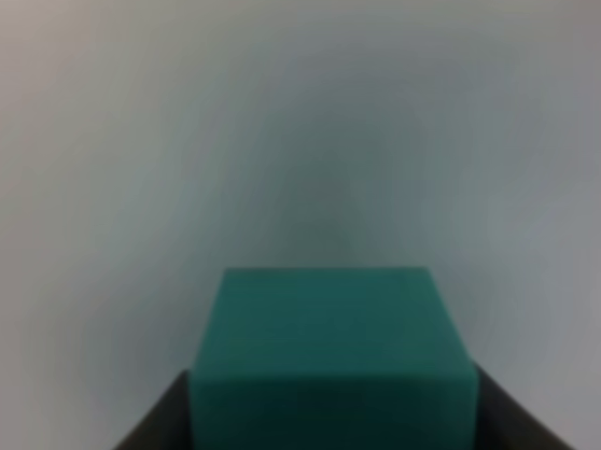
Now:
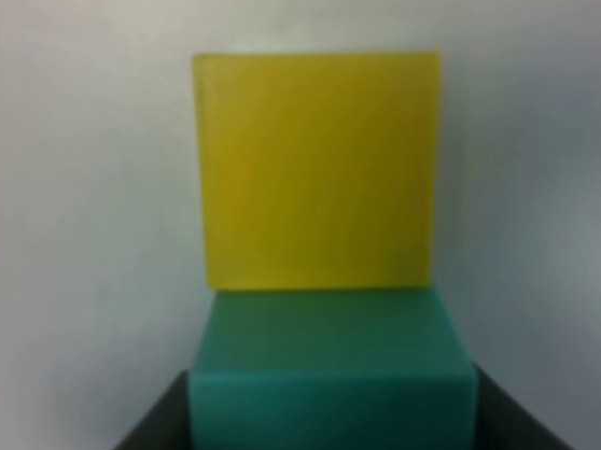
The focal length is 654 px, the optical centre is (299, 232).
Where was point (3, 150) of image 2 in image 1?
out of view
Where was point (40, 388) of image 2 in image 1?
out of view
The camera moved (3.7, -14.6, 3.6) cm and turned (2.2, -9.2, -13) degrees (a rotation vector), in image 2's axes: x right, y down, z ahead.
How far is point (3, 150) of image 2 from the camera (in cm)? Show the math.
Same point in image 1: out of view, so can't triangulate
Depth ≈ 14.0 cm
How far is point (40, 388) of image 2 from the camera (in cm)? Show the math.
Same point in image 1: out of view, so can't triangulate
Depth ≈ 15.6 cm
